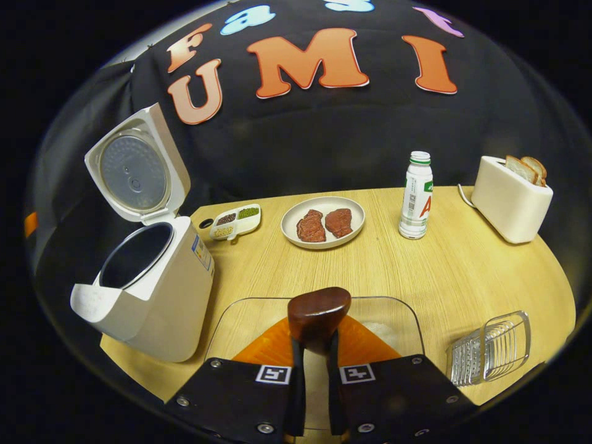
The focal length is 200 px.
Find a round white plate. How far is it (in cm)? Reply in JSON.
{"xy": [324, 204], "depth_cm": 55.0}
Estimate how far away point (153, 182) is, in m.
0.272
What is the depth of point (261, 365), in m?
0.066
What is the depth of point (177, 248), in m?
0.254
